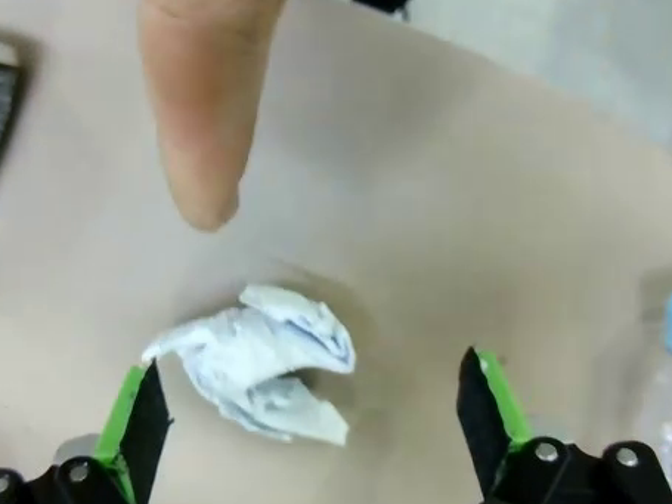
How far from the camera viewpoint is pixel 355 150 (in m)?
0.178

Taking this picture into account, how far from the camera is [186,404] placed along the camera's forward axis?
19.3cm

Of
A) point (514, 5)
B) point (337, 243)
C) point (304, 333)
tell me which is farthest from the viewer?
point (514, 5)

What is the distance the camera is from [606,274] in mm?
182

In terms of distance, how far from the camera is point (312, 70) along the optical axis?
174mm

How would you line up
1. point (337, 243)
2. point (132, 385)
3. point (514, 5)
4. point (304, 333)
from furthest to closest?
1. point (514, 5)
2. point (337, 243)
3. point (304, 333)
4. point (132, 385)

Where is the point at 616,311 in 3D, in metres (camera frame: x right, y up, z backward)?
(0.105, -0.022, -0.184)

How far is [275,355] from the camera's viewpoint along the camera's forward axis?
0.163 meters

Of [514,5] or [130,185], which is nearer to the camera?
[130,185]

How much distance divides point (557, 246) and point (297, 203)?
92mm

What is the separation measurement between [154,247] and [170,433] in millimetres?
73

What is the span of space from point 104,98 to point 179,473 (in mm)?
147

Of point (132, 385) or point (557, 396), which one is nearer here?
point (132, 385)

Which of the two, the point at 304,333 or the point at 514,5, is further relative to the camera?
the point at 514,5

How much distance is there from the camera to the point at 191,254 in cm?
18.4

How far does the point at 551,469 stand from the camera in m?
0.093

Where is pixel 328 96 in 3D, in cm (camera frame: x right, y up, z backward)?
(-0.2, 5.1, -17.5)

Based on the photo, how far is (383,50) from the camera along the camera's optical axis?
173mm

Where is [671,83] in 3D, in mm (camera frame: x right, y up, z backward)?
(758, 362, -1010)

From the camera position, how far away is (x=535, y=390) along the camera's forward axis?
18.9 cm

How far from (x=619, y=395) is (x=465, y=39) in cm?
96.6

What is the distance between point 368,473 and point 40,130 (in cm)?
18.0

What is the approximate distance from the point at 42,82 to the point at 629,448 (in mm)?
215
